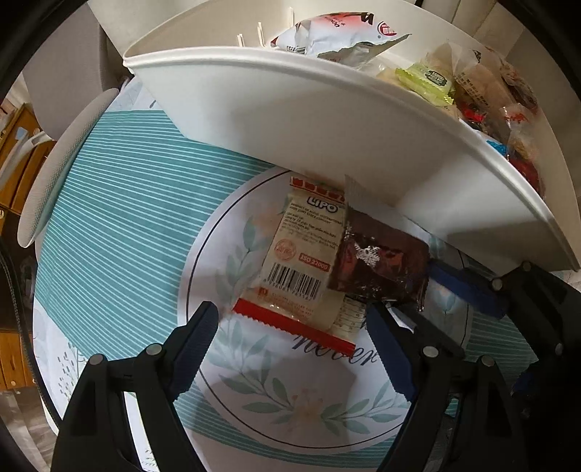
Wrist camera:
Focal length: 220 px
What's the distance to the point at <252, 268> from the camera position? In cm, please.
Approximately 11.8 cm.
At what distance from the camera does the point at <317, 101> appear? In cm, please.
I'd say 5.8 cm.
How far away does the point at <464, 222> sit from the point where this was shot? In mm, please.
The point at <464, 222> sits about 80 mm away.
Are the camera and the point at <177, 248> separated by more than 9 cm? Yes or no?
Yes
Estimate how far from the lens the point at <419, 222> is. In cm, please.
The camera is 10.8 cm from the point at <419, 222>.
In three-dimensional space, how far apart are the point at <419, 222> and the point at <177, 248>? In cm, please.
They're about 13.9 cm apart.
